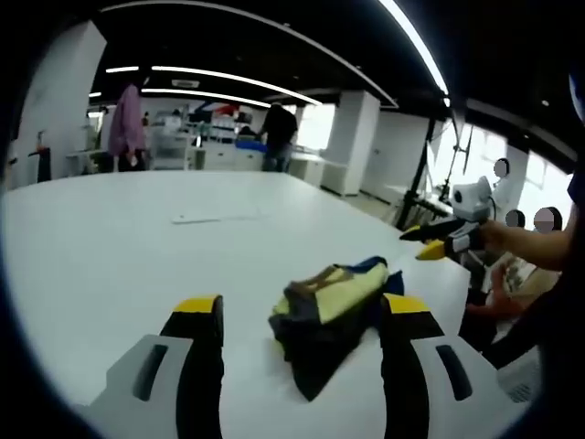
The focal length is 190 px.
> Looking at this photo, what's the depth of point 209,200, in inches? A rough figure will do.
Approximately 23 in.
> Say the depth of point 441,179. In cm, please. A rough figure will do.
I'd estimate 347 cm.
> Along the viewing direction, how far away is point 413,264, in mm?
That's 461 mm.
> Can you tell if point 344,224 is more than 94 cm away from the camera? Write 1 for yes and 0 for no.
0
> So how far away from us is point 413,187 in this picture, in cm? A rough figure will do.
82 cm or so.
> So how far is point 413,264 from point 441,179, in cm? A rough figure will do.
About 425 cm apart.
